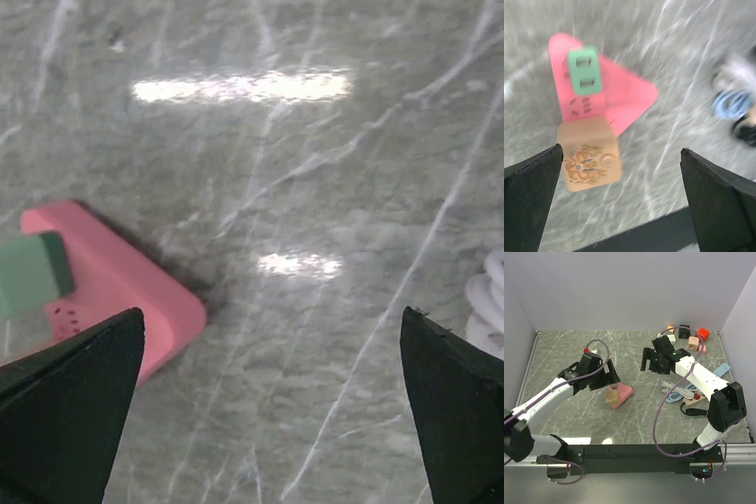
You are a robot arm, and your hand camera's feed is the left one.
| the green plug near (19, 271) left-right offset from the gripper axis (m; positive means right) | -0.143 |
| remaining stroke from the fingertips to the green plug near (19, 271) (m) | 0.077 |
